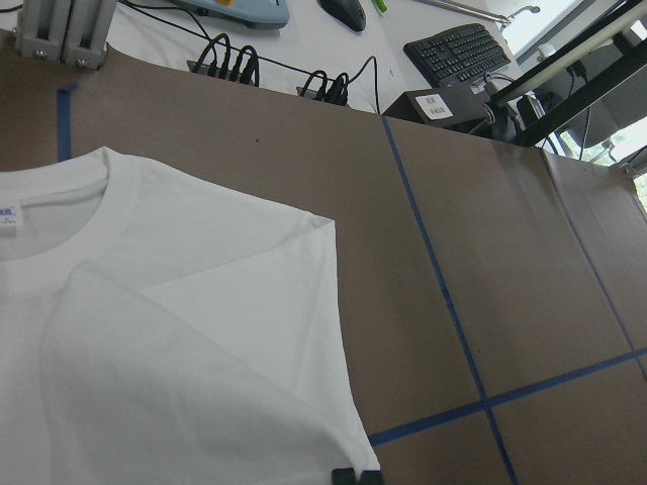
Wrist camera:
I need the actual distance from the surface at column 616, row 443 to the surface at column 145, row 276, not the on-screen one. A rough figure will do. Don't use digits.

Sixty-two centimetres.

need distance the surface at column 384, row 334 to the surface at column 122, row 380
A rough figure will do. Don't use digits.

Twenty-five centimetres.

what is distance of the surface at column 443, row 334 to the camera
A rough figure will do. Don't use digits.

Fifty-two centimetres.

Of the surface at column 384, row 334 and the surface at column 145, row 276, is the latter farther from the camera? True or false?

False.

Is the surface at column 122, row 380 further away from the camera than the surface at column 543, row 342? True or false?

False.

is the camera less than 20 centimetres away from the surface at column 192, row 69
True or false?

False.

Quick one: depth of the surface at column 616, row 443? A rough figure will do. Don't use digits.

Sixty-one centimetres.

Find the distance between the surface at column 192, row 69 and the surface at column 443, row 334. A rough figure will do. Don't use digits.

Forty-six centimetres.

